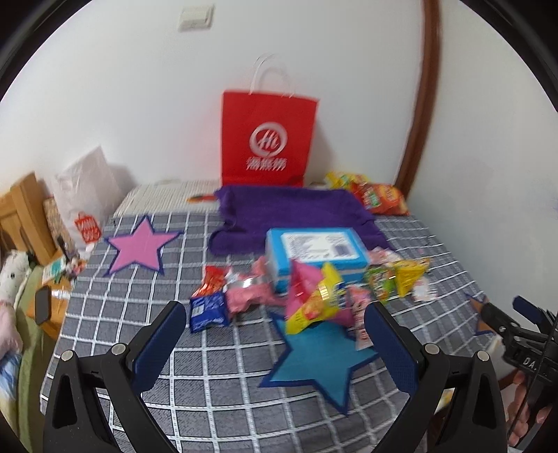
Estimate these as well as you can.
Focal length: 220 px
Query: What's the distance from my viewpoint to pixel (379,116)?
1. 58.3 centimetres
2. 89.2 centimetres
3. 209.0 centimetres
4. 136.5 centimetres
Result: 1
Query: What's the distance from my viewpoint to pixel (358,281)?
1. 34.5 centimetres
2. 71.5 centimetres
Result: 1
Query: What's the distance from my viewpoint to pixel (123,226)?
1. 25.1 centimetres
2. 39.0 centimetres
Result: 2
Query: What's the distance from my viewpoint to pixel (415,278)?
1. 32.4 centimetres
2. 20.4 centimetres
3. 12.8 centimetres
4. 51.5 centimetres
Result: 1
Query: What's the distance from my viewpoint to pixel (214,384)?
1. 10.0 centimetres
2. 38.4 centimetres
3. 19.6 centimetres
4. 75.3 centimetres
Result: 3
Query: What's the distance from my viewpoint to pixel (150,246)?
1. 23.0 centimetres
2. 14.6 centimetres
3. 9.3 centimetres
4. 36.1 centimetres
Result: 4
